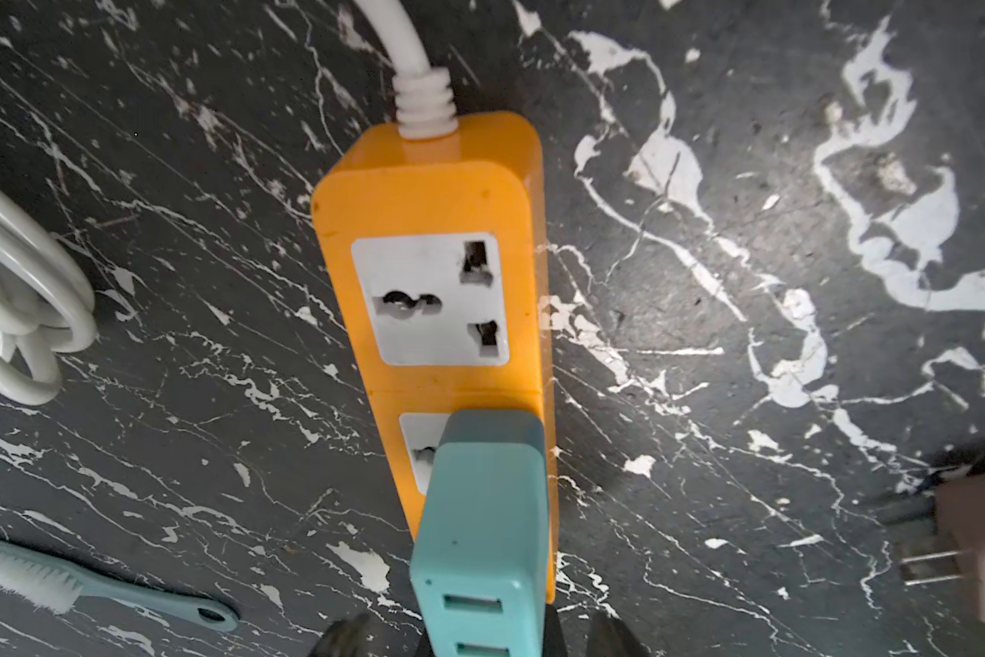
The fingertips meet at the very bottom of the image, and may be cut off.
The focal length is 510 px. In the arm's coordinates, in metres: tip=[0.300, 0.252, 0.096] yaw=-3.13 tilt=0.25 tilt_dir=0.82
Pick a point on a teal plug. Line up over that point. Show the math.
Teal plug: at (477, 567)
Where the gripper would land: (530, 351)
Error right in the picture ~ -0.002 m
Error up in the picture ~ 0.006 m (measured in the arm's xy plane; from this camera angle, the point appears below the landing spot)
Picture right, in the arm's axes = (cos(yaw), sin(yaw)) = (cos(-3.13), sin(-3.13)) = (-1.000, -0.012)
Picture up, in the arm's axes = (-sin(yaw), cos(yaw)) = (0.012, -1.000)
Move = error right * picture right + error up * picture up = -0.002 * (-1.000, -0.012) + 0.006 * (0.012, -1.000) = (0.002, -0.006) m
Goal = tip + move = (0.300, 0.252) + (0.002, -0.006) = (0.302, 0.246) m
Distance to move = sqrt(0.002**2 + (-0.006)**2) = 0.006 m
Lined up before the move (within 0.02 m)? 0.006 < 0.02, so yes
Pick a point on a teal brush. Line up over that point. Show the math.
Teal brush: at (18, 570)
Where the gripper would land: (530, 351)
Error right in the picture ~ -0.283 m
Error up in the picture ~ -0.174 m
Picture right, in the arm's axes = (cos(yaw), sin(yaw)) = (cos(-3.13), sin(-3.13)) = (-1.000, -0.012)
Picture up, in the arm's axes = (-sin(yaw), cos(yaw)) = (0.012, -1.000)
Move = error right * picture right + error up * picture up = -0.283 * (-1.000, -0.012) + (-0.174) * (0.012, -1.000) = (0.281, 0.177) m
Goal = tip + move = (0.300, 0.252) + (0.281, 0.177) = (0.581, 0.429) m
Distance to move = sqrt(0.281**2 + 0.177**2) = 0.332 m
Lined up before the move (within 0.02 m)? 0.332 >= 0.02, so no
